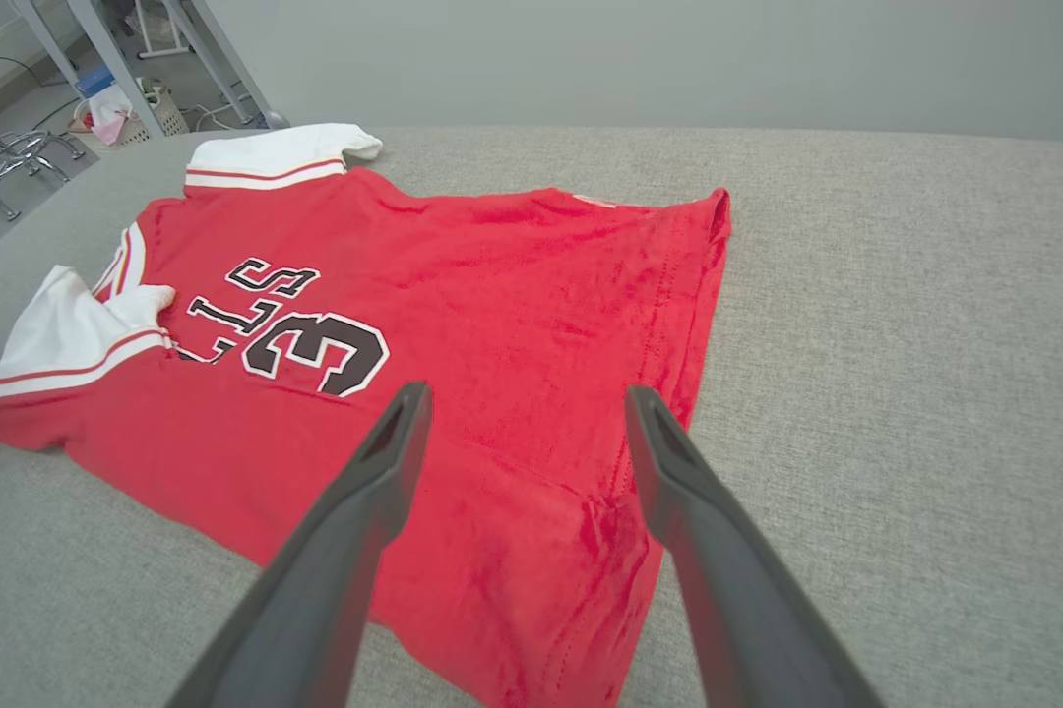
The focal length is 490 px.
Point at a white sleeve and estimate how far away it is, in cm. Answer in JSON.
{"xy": [268, 160], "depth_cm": 38.1}
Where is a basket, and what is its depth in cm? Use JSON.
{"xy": [89, 139], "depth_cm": 137.4}
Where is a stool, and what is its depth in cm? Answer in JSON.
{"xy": [14, 153], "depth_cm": 162.8}
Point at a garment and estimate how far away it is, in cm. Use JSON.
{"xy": [526, 298], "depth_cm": 25.3}
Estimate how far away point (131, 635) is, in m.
0.21
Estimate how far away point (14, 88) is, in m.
2.42
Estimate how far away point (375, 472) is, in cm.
8.1
